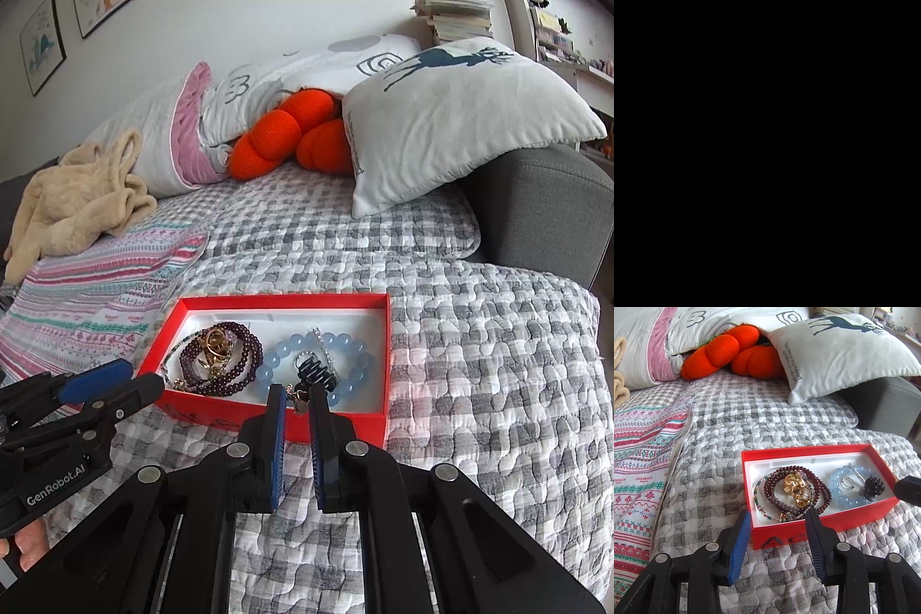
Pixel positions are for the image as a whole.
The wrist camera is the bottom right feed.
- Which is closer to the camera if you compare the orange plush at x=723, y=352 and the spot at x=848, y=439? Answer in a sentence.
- Of the spot at x=848, y=439 and the orange plush at x=723, y=352, the one nearer the lens is the spot at x=848, y=439.
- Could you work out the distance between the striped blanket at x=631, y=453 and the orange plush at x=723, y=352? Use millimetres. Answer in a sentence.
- The real-world distance between the striped blanket at x=631, y=453 and the orange plush at x=723, y=352 is approximately 448 mm.
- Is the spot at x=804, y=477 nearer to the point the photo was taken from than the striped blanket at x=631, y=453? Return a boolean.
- true
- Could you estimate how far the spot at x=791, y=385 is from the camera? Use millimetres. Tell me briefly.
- The spot at x=791, y=385 sits 435 mm from the camera.
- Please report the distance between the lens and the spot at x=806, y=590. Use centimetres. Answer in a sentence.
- The distance from the camera to the spot at x=806, y=590 is 13.7 cm.
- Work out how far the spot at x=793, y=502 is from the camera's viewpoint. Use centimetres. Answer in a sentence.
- In this image, the depth of the spot at x=793, y=502 is roughly 17.6 cm.
